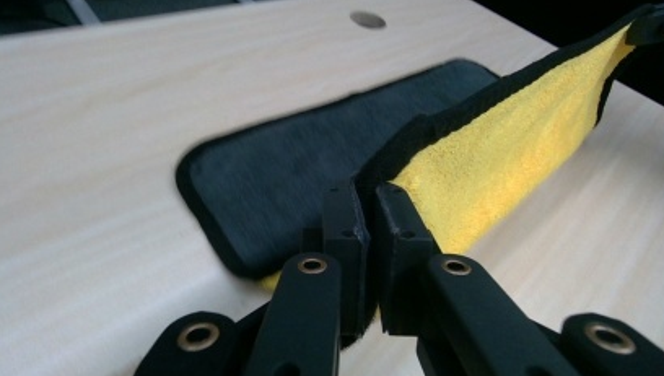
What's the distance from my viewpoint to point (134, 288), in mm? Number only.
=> 189
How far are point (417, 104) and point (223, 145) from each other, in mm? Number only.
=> 196
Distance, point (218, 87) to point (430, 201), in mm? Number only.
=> 230
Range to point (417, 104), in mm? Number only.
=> 355
